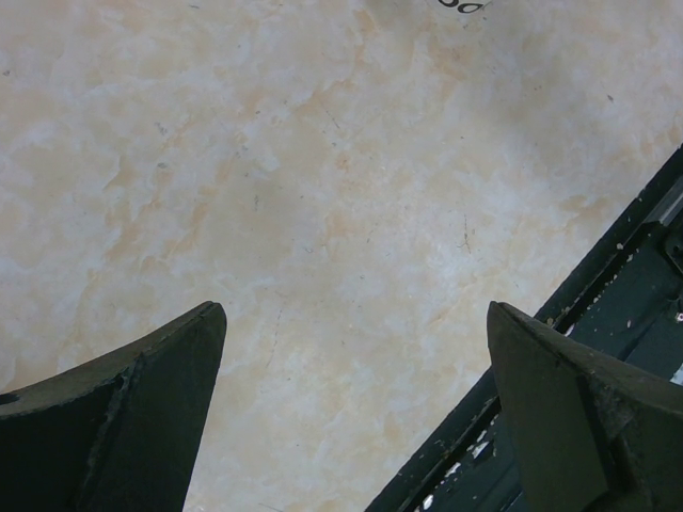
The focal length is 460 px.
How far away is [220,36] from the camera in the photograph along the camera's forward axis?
334 millimetres

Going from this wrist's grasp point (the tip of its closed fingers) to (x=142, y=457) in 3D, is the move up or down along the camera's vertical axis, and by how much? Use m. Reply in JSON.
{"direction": "down", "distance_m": 0.022}

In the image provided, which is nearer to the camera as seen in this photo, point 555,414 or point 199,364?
point 555,414

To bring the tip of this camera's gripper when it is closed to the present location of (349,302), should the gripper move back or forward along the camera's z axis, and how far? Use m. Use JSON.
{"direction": "forward", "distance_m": 0.208}

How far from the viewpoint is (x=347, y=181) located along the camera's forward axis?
1.170 ft

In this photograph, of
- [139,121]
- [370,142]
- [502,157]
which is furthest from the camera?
[502,157]

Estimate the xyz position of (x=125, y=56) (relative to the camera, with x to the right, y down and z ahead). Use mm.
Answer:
(-149, -138, 319)

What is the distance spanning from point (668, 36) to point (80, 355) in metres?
0.58

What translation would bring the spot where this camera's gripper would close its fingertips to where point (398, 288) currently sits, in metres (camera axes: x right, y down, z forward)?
(0.041, 0.007, 0.218)

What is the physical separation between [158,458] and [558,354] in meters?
0.09

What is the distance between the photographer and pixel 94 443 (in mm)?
78

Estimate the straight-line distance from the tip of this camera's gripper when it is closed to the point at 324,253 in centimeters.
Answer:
20.5

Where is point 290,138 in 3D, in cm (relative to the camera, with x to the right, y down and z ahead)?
(-3.8, -8.8, 34.6)

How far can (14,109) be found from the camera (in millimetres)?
304

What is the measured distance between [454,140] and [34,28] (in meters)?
0.31

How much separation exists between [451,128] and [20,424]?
36.6 cm

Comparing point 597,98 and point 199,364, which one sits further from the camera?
point 597,98

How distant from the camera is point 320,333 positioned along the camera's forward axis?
0.35 m

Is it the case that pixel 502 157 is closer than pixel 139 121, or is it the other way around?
pixel 139 121

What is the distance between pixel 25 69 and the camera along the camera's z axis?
0.30 meters

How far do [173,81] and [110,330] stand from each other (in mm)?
178

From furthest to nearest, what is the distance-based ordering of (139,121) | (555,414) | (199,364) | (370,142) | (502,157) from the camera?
(502,157) → (370,142) → (139,121) → (199,364) → (555,414)

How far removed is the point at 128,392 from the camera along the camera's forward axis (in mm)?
88

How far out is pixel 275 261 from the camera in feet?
1.13

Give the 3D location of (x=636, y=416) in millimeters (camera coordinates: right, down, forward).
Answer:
(45, 25, 69)

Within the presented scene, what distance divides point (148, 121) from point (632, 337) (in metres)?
0.45

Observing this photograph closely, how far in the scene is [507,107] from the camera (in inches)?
15.35
